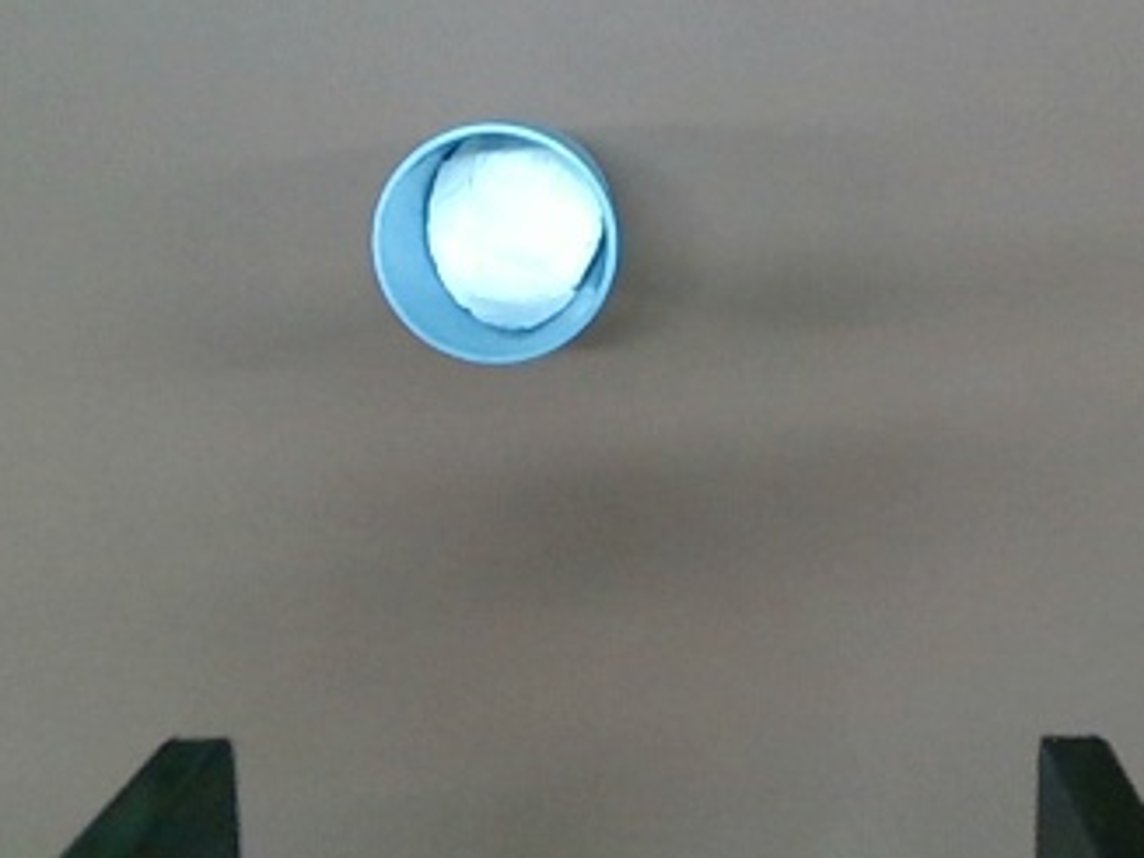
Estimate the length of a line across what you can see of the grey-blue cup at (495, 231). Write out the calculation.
True span: about 8.9 cm
Edges: (495, 124), (495, 362)
Span in the image = 362 - 124 = 238 px
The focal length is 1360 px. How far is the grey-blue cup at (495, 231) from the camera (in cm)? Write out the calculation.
Distance from the camera = focal length * true span / span in the image = 1360 * 8.9 / 238 = 50.9 cm
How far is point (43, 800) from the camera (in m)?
0.586
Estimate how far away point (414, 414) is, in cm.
56.0
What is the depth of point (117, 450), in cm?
55.7
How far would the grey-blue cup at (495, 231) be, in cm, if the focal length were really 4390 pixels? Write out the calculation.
Distance from the camera = focal length * true span / span in the image = 4390 * 8.9 / 238 = 164.2 cm
